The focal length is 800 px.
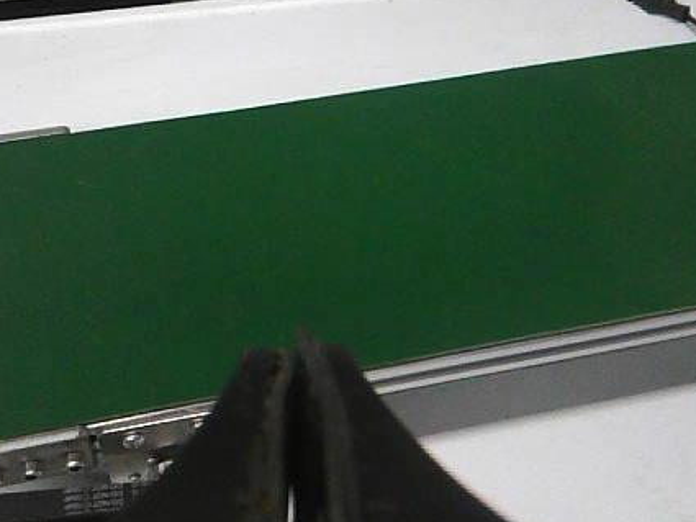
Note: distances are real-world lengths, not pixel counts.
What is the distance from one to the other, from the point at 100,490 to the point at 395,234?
0.154 metres

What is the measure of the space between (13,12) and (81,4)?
0.145 ft

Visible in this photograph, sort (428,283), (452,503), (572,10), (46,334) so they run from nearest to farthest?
(452,503)
(46,334)
(428,283)
(572,10)

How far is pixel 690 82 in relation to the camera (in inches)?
16.16

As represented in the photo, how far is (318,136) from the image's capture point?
0.377 meters

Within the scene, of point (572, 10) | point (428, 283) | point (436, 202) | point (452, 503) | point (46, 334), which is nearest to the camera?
point (452, 503)

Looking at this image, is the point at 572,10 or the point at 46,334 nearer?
the point at 46,334

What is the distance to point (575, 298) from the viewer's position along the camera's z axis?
0.331m

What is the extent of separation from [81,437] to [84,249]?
0.084 m

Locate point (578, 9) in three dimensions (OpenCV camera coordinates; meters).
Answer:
(0.156, -0.172, 0.553)

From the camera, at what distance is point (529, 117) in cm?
39.2

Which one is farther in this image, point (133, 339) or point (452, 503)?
point (133, 339)

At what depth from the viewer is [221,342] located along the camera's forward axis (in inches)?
12.20

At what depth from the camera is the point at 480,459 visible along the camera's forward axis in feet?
1.194

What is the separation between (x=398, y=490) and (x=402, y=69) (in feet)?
1.495

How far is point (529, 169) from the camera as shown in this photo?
1.219 feet

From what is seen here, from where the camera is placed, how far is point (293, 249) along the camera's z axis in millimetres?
338

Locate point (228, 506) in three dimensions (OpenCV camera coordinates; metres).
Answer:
(-0.011, 0.022, 0.074)

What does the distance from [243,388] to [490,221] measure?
0.868 feet

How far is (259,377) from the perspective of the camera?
104 mm

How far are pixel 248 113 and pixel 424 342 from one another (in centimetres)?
14.6

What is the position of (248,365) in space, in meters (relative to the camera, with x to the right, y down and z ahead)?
(-0.014, 0.014, 0.109)

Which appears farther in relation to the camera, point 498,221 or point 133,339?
point 498,221
